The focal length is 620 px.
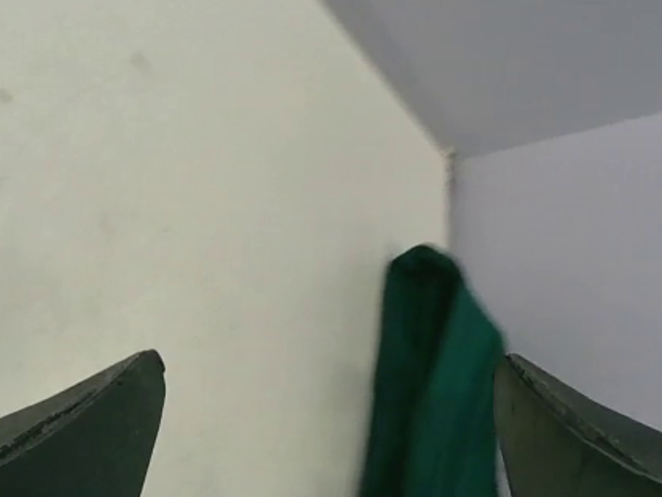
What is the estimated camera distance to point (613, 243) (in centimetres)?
91.7

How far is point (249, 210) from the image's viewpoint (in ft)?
1.823

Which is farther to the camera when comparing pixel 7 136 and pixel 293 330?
pixel 293 330

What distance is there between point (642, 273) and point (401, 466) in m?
0.467

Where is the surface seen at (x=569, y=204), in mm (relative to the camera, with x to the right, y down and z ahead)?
(381, -70, 980)

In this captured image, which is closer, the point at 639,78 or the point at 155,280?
the point at 155,280

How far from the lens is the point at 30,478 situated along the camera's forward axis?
3.42 inches

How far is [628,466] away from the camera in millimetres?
77

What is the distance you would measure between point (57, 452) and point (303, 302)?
0.508m

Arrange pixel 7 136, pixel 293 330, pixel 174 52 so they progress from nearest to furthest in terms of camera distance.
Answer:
pixel 7 136 < pixel 174 52 < pixel 293 330

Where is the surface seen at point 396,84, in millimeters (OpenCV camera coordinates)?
(100, -248, 959)

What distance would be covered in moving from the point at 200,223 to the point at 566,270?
0.644 meters

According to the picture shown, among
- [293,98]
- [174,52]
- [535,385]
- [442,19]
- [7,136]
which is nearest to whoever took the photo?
[535,385]

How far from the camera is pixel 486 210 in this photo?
106.2 centimetres

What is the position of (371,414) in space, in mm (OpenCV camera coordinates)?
(45, 184, 679)

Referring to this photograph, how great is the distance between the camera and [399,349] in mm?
727

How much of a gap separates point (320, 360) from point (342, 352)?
0.041 metres

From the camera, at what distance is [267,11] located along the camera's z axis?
24.23 inches

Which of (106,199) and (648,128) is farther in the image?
(648,128)

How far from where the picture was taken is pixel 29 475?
0.283 feet

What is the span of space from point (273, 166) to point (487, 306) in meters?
0.535

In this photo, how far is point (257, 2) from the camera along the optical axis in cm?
60.6

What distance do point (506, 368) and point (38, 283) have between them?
1.085 feet
